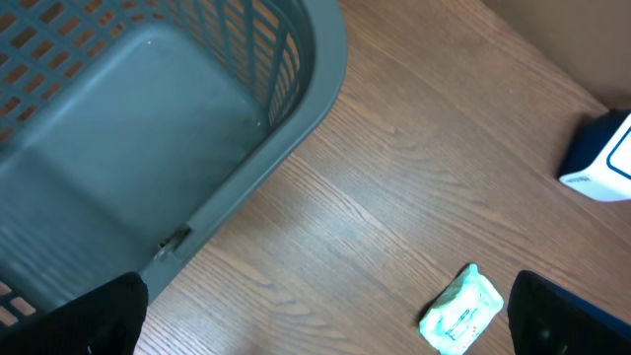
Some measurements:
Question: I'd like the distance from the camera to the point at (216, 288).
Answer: 0.439 metres.

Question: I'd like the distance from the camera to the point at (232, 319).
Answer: 0.439 metres.

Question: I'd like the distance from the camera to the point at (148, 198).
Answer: 0.430 metres.

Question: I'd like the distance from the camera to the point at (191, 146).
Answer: 0.440 metres.

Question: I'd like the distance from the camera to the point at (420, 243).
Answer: 0.473 metres.

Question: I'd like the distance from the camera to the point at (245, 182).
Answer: 0.172 metres.

